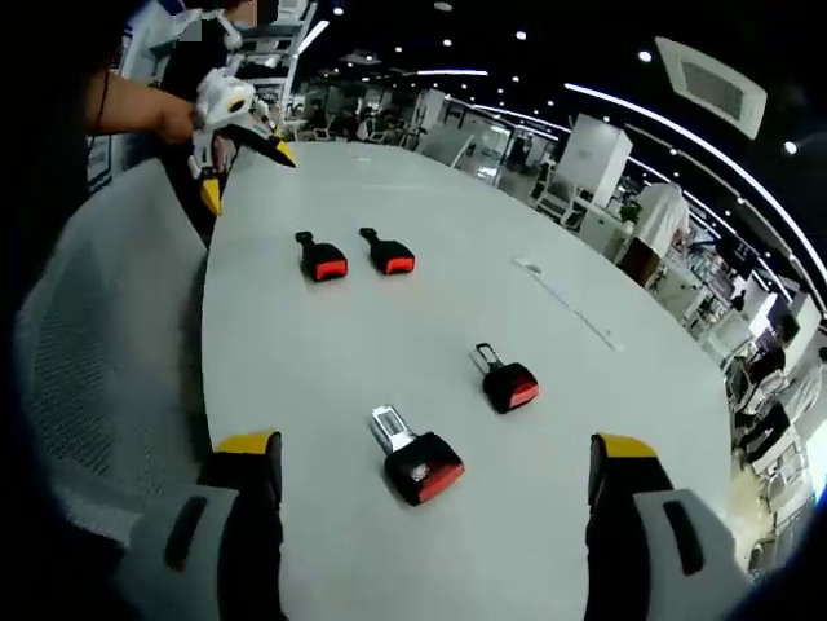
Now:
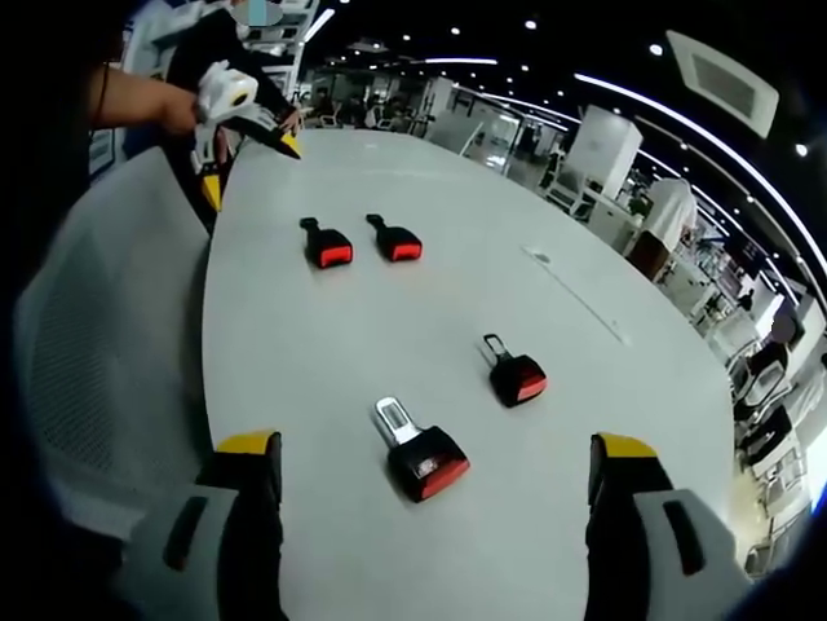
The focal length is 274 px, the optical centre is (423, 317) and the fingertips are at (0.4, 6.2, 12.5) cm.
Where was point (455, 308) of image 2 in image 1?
[448, 319]
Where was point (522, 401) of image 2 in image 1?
[515, 407]
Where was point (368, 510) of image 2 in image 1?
[366, 513]
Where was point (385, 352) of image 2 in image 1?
[380, 362]
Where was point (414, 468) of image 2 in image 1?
[411, 472]
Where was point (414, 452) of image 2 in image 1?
[410, 457]
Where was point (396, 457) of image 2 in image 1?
[392, 462]
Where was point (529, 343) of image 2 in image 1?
[521, 350]
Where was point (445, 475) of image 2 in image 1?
[441, 479]
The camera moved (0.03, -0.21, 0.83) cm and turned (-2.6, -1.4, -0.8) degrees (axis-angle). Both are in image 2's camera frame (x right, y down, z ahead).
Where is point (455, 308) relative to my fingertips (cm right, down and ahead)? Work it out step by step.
Match in image 1: (448, 319)
Lens distortion: small
Without the rotation = (448, 319) rotated by (2.6, 1.4, 0.8) degrees = (455, 307)
Disparity in y = 307 − 308 = -1 px, too small to triangulate
Estimated depth ≈ 35.4 cm
Right of the camera = (x − centre x) × depth ÷ focal length = (455 − 423) × 35.4 ÷ 274 = 4.1 cm
Down from the camera = (y − centre y) × depth ÷ focal length = (308 − 317) × 35.4 ÷ 274 = -1.2 cm
From the fingertips = (right, down, depth) − fingertips = (4.1, -1.2, 35.4) − (0.4, 6.2, 12.5) = (3.7, -7.4, 22.9) cm
Is that point where the fingertips would close? no
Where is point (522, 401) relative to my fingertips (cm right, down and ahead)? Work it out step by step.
Match in image 1: (515, 407)
Lens distortion: small
Without the rotation = (515, 407) rotated by (2.6, 1.4, 0.8) degrees = (520, 395)
Disparity in y = 395 − 401 = -6 px, too small to triangulate
Estimated depth ≈ 25.9 cm
Right of the camera ≈ 10.1 cm
Down from the camera ≈ 8.6 cm
From the fingertips = (right, down, depth) − fingertips = (10.1, 8.6, 25.9) − (0.4, 6.2, 12.5) = (9.7, 2.4, 13.4) cm
Is that point where the fingertips would close? no
